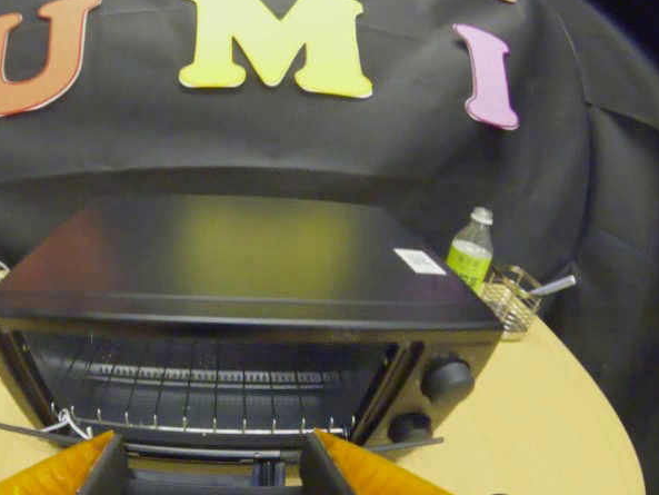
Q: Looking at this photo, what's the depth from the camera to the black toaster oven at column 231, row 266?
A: Maybe 213 millimetres.
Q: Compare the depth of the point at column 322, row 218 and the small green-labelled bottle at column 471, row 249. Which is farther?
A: That would be the small green-labelled bottle at column 471, row 249.
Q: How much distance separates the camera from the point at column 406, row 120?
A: Approximately 655 millimetres.
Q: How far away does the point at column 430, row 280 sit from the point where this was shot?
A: 243 millimetres or so.
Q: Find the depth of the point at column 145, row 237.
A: It's roughly 235 millimetres from the lens.
